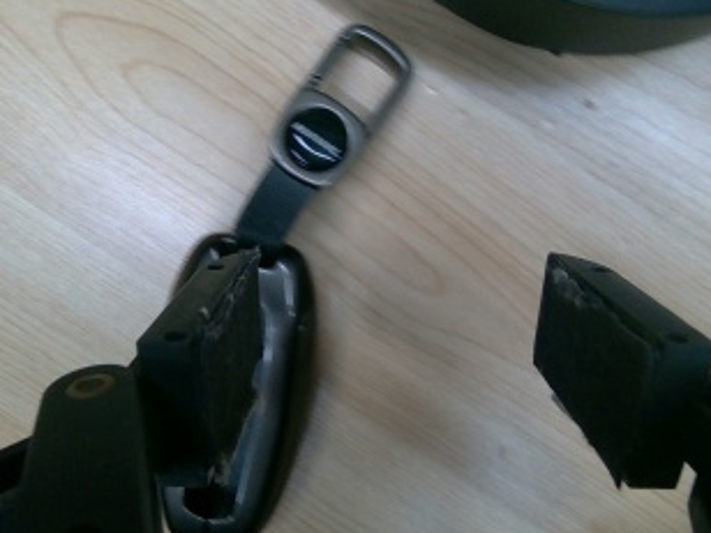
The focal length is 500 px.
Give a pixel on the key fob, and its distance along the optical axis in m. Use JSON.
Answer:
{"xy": [278, 211], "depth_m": 0.120}

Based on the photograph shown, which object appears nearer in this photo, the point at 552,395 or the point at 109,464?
the point at 109,464

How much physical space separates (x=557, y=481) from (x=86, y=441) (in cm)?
13.2

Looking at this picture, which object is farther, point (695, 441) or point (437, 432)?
point (437, 432)

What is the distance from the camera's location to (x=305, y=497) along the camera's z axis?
14.9 centimetres

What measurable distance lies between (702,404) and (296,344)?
8.8 centimetres

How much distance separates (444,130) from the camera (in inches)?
5.20

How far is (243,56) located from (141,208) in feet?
0.163

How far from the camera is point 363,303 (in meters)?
0.140

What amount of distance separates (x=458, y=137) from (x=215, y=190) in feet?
0.219

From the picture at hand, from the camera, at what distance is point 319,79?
0.131 m

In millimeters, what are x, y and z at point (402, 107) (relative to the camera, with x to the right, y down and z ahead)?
(12, -42, 132)

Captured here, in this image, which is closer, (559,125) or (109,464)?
(109,464)

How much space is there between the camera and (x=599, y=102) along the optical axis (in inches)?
5.09

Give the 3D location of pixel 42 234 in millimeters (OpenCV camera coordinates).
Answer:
(-88, -9, 141)

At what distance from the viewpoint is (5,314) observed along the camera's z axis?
0.145m

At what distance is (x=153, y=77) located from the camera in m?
0.134

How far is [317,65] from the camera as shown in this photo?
5.14 inches
